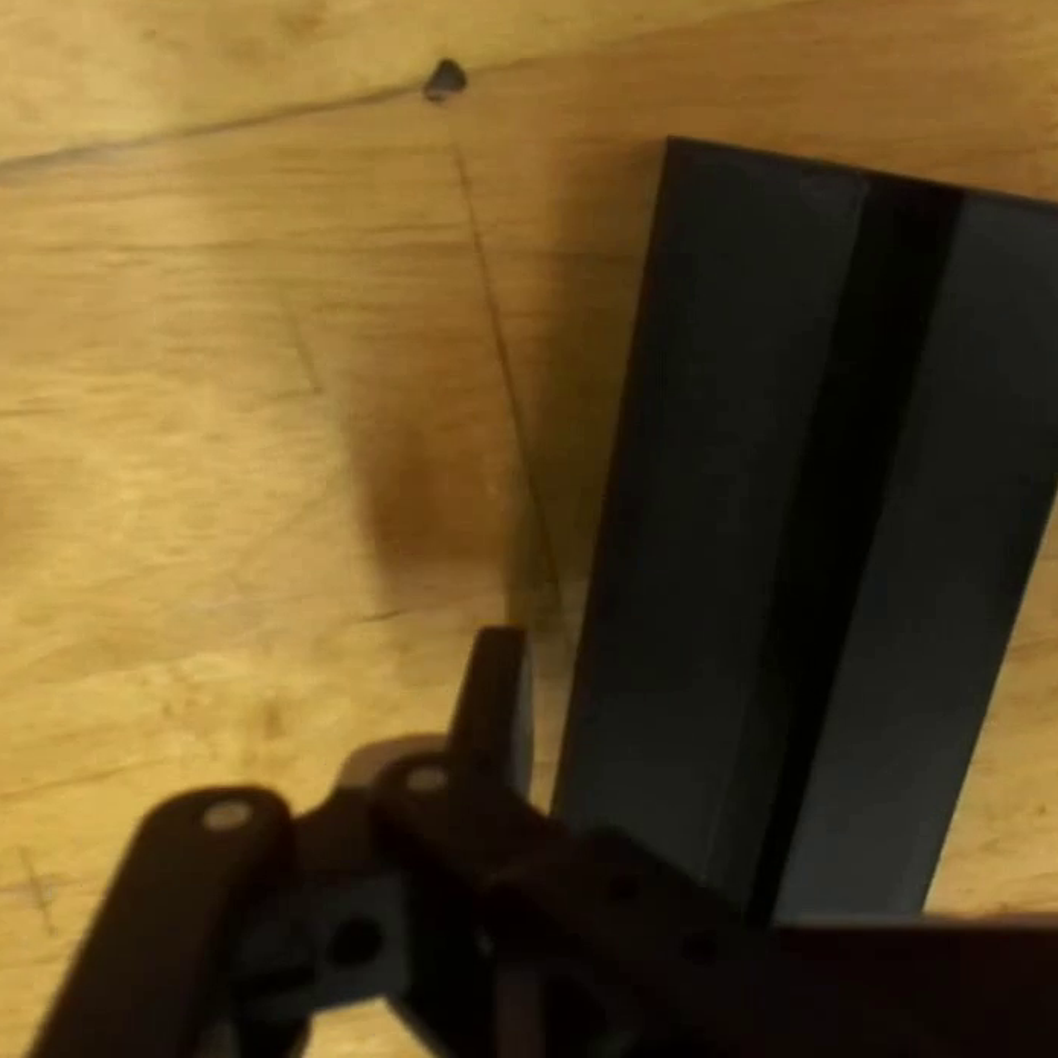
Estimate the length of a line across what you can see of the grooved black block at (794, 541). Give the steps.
Physical size ≈ 6.2 cm
Edge pixels: (604, 507), (1024, 582)
Size in the image = sqrt((1024 - 604)^2 + (582 - 507)^2) = 427 px
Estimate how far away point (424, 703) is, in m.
0.184
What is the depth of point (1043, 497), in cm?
15.8
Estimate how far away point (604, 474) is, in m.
0.173
